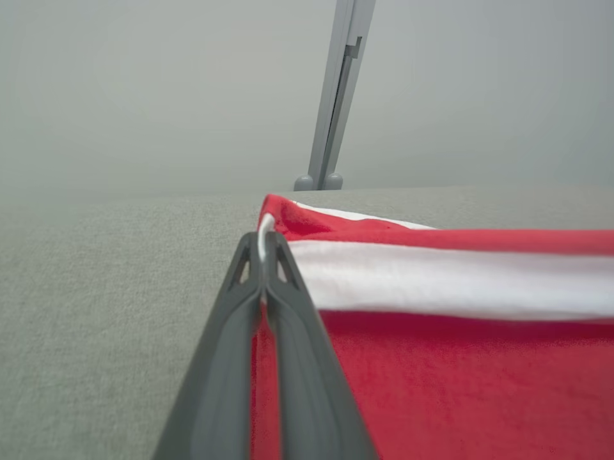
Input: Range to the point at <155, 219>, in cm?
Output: The point at <155, 219> is at a depth of 26 cm.
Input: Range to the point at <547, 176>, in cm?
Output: The point at <547, 176> is at a depth of 87 cm.
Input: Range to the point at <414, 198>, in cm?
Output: The point at <414, 198> is at a depth of 37 cm.
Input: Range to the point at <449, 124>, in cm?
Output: The point at <449, 124> is at a depth of 69 cm.
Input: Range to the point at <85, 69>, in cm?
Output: The point at <85, 69> is at a depth of 42 cm.
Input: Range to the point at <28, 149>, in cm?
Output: The point at <28, 149> is at a depth of 45 cm.
